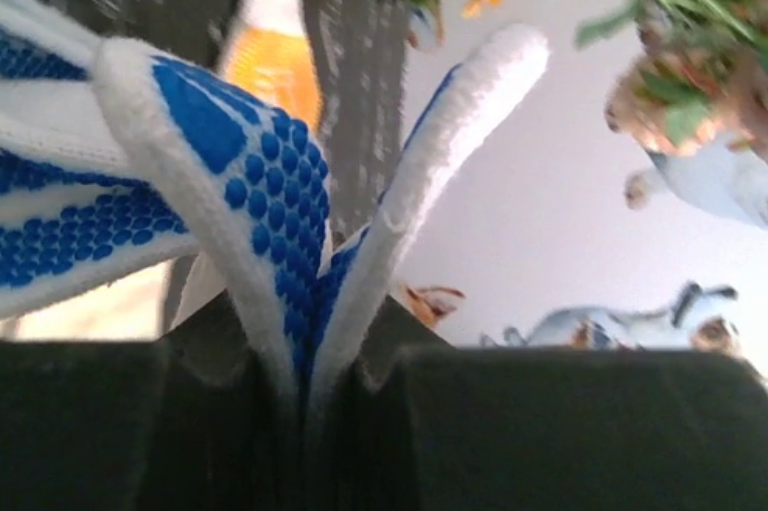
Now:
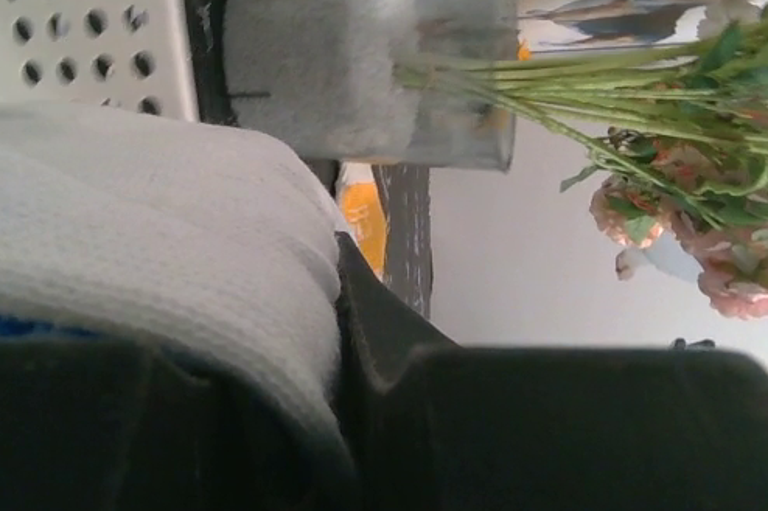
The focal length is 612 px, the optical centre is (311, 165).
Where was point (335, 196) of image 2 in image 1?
[228, 40]
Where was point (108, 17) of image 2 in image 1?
out of view
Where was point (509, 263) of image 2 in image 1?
[495, 180]
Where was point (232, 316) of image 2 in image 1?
moved
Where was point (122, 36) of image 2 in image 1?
out of view
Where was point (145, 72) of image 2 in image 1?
out of view
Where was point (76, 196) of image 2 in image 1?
out of view
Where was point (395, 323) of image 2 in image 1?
on the gripper
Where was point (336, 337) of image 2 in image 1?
on the gripper
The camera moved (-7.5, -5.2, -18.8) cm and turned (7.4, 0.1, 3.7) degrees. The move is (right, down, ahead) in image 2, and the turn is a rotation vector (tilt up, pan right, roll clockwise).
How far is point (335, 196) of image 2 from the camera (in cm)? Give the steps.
In image 1: (228, 40)
Lens distortion: small
With the camera's turn undone = (228, 40) rotated by (-7.4, -0.1, -3.7) degrees = (223, 126)
Disparity in x = 223 − 335 = -112 px
Pixels from centre = 223 − 311 = -88 px
Depth = (focal length × move right − pixels from centre × move ahead) ÷ disparity = (612 × (-7.5) − (-88) × (-18.8)) ÷ (-112) = (-4590 − 1654.4) ÷ (-112) = -6244.4 ÷ (-112) = 55.8 cm
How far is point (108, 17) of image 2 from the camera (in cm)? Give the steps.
In image 1: out of view, so can't triangulate
Estimated depth ≈ 19.6 cm
